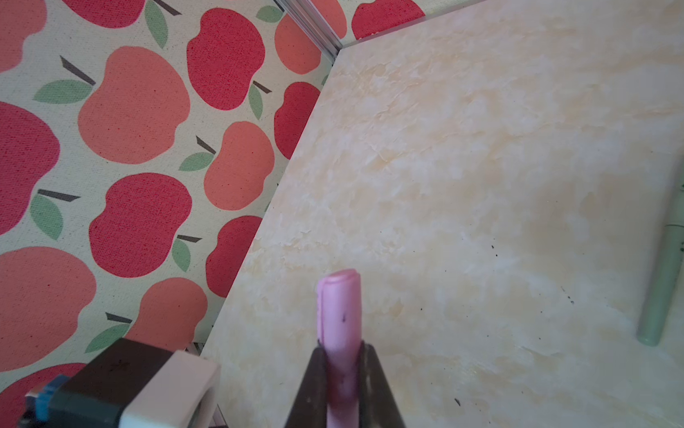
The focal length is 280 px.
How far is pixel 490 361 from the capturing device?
0.248 metres

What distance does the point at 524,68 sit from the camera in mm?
322

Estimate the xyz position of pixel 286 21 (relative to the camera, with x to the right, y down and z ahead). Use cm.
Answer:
(-12.8, -41.4, 61.5)

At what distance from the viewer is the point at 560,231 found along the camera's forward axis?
0.809 ft

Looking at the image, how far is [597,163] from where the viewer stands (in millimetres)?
245

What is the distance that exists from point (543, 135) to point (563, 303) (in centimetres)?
15.7

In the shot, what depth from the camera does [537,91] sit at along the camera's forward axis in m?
0.302

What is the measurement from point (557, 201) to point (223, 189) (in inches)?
22.28

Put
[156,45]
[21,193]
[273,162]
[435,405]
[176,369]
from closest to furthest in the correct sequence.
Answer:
[176,369], [435,405], [21,193], [156,45], [273,162]

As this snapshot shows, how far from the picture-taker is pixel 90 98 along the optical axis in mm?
427

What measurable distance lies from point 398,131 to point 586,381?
33.1 centimetres

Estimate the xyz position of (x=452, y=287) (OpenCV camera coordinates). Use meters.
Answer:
(0.115, 0.071, 0.290)

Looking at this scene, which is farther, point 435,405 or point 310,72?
point 310,72

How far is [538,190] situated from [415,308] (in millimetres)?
168

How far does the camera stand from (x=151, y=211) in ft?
1.676

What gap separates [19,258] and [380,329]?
539 mm

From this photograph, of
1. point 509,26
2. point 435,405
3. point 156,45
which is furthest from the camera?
point 156,45

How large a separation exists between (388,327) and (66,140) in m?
0.539

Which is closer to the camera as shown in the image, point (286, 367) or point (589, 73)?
point (589, 73)

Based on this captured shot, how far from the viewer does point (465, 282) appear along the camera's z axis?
0.284 m

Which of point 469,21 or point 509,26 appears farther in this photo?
point 469,21

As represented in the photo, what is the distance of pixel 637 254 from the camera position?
21.0 centimetres

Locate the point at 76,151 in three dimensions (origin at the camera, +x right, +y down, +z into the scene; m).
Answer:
(-0.418, -0.092, 0.429)
